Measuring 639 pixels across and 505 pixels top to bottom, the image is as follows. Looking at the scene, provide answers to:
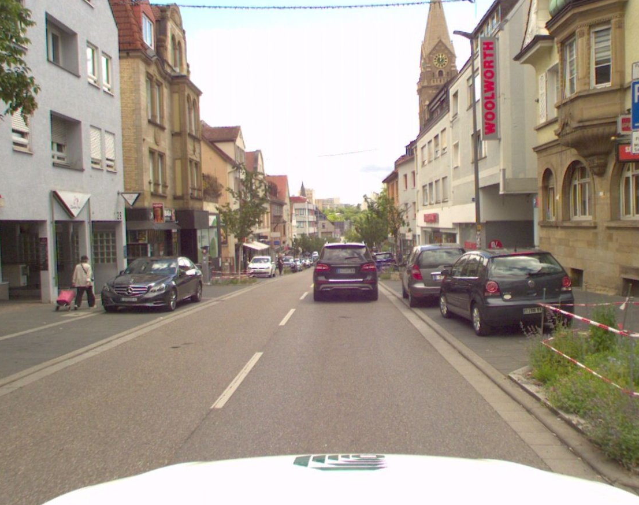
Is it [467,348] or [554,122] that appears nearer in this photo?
[467,348]

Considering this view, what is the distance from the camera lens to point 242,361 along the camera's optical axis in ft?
25.7

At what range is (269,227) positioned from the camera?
240 feet

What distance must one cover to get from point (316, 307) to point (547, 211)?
8.73 meters

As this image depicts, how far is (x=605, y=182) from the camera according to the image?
14.1m

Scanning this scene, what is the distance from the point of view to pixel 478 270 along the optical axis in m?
9.40

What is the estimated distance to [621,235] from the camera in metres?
13.5

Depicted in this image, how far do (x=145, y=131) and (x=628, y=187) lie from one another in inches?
798

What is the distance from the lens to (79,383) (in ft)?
23.1

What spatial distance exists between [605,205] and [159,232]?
20.1 metres

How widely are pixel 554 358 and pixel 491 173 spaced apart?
60.6 ft

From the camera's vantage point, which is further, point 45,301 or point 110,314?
point 45,301

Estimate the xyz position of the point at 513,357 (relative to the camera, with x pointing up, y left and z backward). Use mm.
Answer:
(-1396, -2633, -7549)

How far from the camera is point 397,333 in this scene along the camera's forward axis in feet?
33.4

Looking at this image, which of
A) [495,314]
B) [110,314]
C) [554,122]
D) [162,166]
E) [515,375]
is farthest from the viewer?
[162,166]

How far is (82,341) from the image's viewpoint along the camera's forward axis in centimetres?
1029

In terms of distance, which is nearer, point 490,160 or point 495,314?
point 495,314

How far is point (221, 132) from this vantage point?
5180 cm

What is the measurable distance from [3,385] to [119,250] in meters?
16.6

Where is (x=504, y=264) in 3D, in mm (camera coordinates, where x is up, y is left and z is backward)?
(-195, -3168, -9506)

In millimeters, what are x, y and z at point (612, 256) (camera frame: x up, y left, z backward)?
(-92, -7457, -14096)

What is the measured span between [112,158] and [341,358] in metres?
17.5

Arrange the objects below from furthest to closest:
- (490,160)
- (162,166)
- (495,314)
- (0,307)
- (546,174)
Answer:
(162,166), (490,160), (546,174), (0,307), (495,314)
